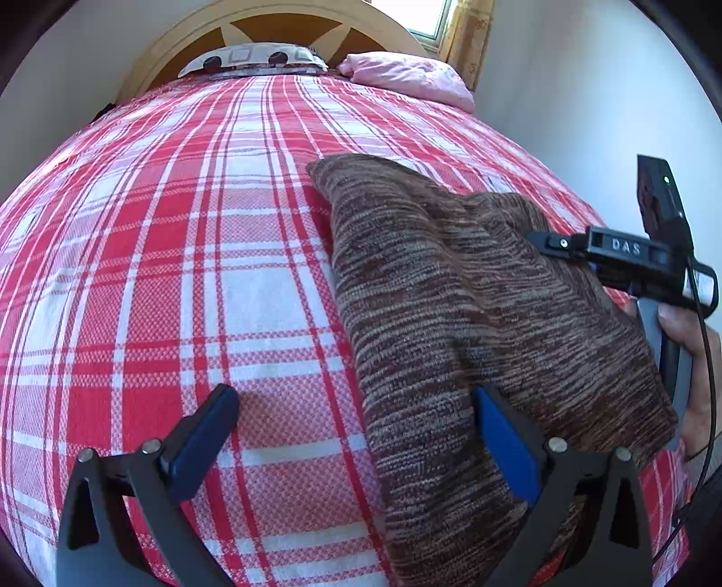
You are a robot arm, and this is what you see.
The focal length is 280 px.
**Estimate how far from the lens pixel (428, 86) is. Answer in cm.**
83.5 cm

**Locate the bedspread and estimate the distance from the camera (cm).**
(180, 225), 16.7 cm

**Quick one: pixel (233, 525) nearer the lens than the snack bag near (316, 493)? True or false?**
I don't see any snack bag in this image.

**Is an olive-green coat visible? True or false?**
False

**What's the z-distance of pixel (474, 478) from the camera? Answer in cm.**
8.9 cm

